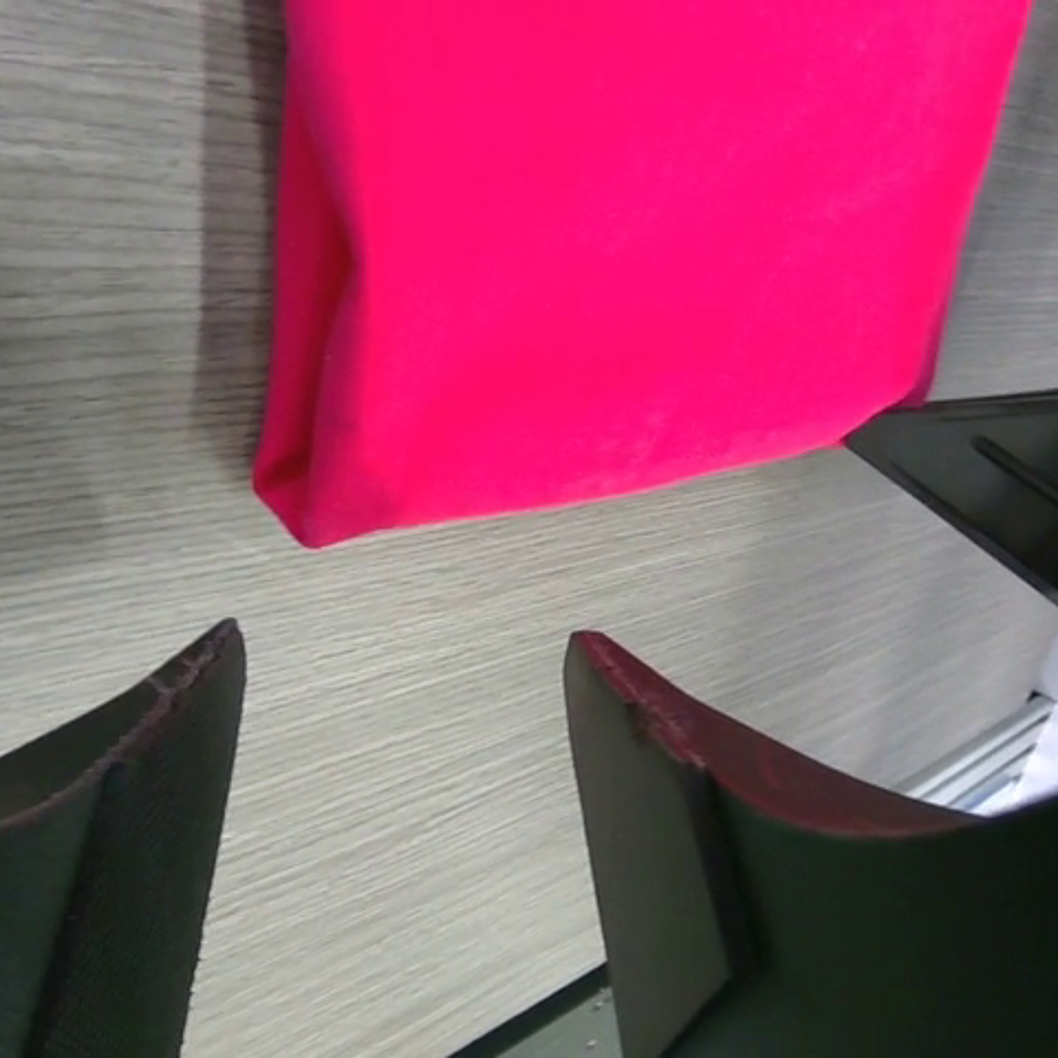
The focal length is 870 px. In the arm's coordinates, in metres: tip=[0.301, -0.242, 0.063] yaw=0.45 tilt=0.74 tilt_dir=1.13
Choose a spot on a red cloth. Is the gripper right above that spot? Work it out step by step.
Red cloth: at (607, 247)
Where the gripper would land: (277, 538)
Error right in the picture ≈ 0.072 m
Error up in the picture ≈ 0.056 m
Picture right, in the arm's axes = (cos(yaw), sin(yaw)) = (cos(0.45), sin(0.45)) = (0.900, 0.435)
Picture up, in the arm's axes = (-sin(yaw), cos(yaw)) = (-0.435, 0.900)
Move = error right · picture right + error up · picture up = 0.072 · (0.900, 0.435) + 0.056 · (-0.435, 0.900) = (0.040, 0.082) m
Target = tip + move = (0.301, -0.242) + (0.040, 0.082) = (0.341, -0.160) m
Length of the move = √(0.040² + 0.082²) = 0.091 m
Lined up (within 0.02 m)? 0.091 ≥ 0.02, so no
